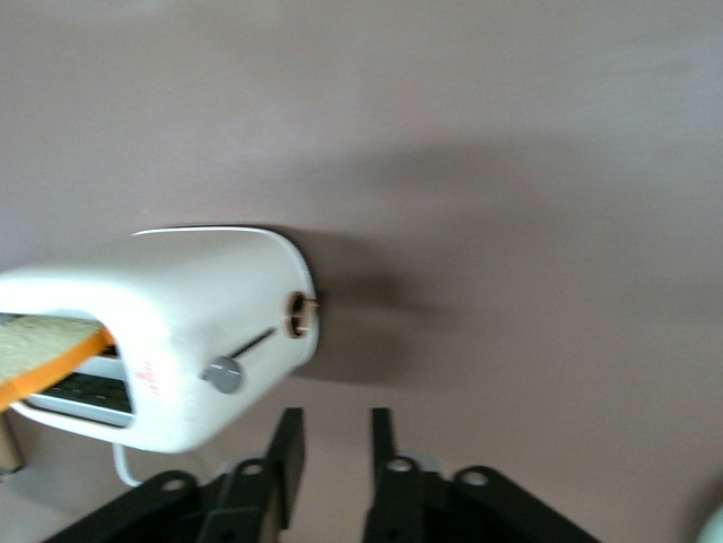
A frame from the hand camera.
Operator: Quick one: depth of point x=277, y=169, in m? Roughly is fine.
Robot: 0.38 meters
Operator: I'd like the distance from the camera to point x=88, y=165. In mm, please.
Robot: 472 millimeters
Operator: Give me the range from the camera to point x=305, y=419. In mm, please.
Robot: 445 millimeters
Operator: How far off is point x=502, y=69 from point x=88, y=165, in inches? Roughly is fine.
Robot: 17 inches
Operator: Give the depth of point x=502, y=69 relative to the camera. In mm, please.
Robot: 291 millimeters
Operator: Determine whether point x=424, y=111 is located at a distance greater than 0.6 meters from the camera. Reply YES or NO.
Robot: NO
